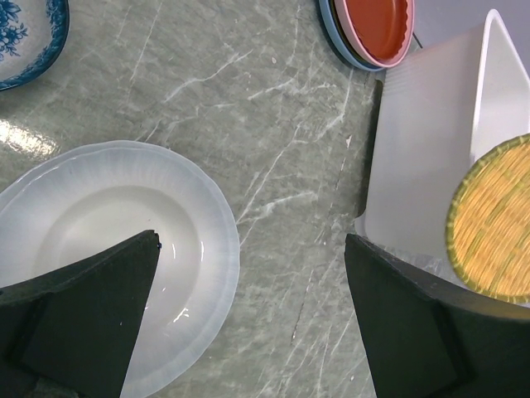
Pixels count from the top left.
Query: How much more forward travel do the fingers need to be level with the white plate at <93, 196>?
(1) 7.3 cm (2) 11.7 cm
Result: (1) 7.3 cm
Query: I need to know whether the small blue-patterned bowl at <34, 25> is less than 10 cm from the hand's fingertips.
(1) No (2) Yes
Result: (1) No
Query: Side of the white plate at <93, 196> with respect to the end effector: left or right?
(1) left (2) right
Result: (1) left
